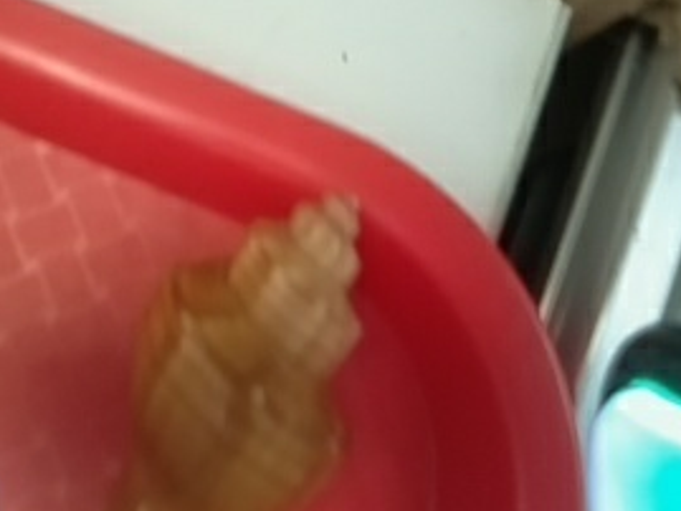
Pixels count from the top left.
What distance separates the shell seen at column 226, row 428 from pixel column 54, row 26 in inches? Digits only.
2.3
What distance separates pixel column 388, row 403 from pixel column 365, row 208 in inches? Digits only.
1.4
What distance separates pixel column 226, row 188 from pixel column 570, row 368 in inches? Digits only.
2.3
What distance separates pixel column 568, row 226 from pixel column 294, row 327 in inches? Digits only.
2.3
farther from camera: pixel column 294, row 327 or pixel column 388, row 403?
pixel column 388, row 403
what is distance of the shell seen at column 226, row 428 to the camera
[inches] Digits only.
4.4
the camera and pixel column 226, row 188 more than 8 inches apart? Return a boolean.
false
